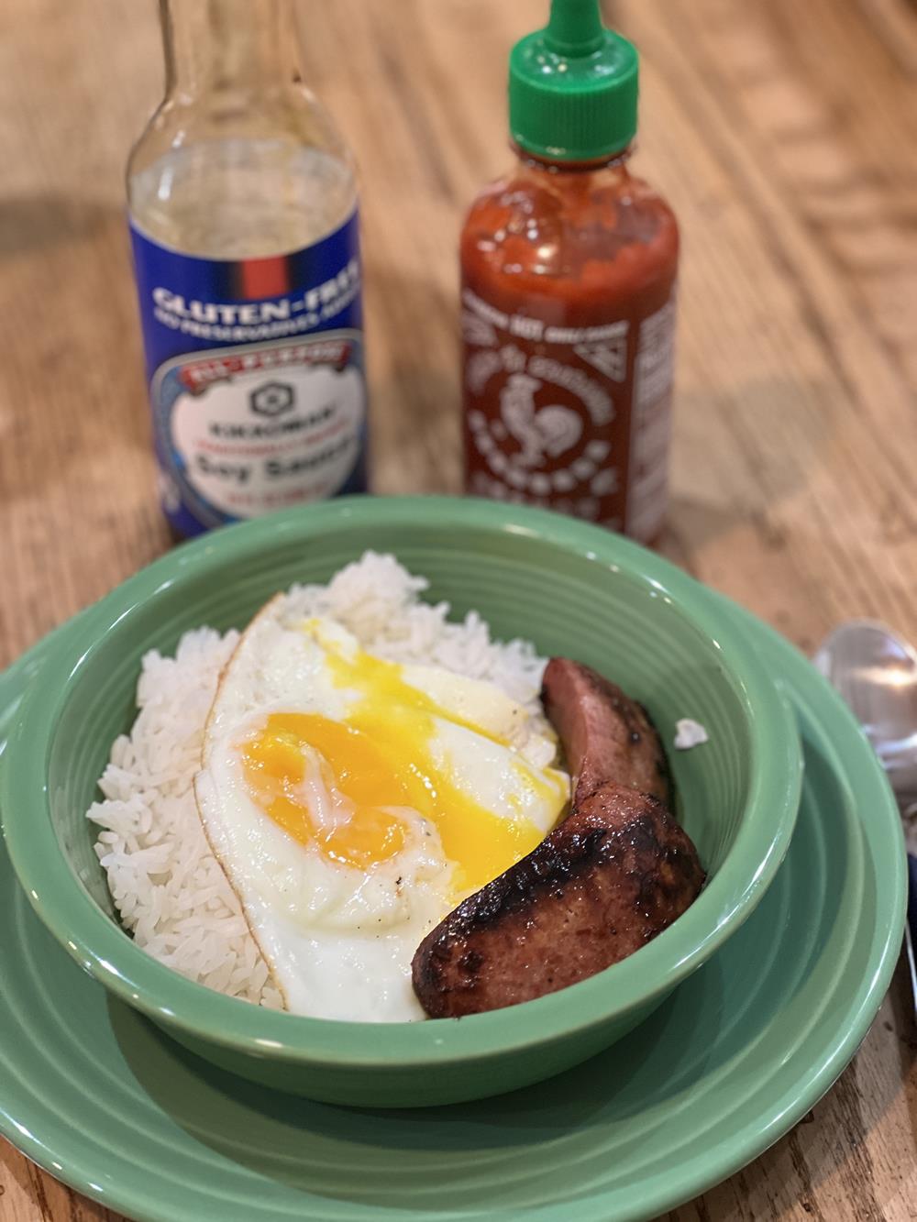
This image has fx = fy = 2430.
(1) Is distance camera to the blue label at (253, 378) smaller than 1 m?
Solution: Yep.
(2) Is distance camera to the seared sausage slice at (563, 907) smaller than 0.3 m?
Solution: Nope.
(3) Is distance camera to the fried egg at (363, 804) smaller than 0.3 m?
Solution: Nope.
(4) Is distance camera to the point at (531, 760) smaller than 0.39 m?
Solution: Nope.
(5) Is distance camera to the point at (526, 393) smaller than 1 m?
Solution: Yep.
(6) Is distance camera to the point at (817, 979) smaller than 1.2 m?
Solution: Yep.
